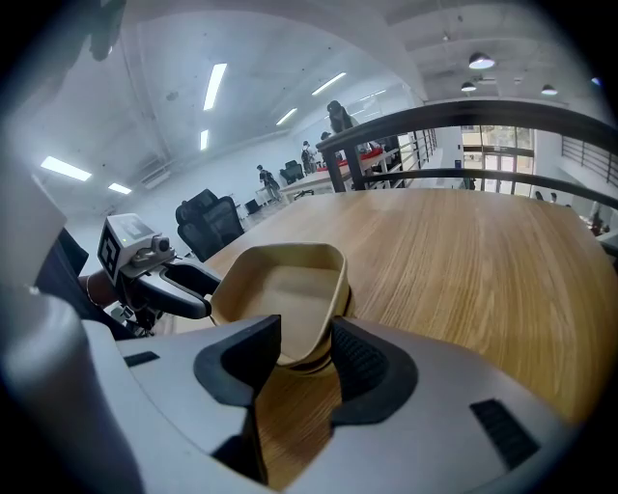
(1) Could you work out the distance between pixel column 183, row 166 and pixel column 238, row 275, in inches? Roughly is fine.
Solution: About 221 in
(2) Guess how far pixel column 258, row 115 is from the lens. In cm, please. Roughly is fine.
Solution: About 358 cm
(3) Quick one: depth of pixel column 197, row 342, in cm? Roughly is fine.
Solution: About 5 cm
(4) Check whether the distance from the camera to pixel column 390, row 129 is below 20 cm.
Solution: No
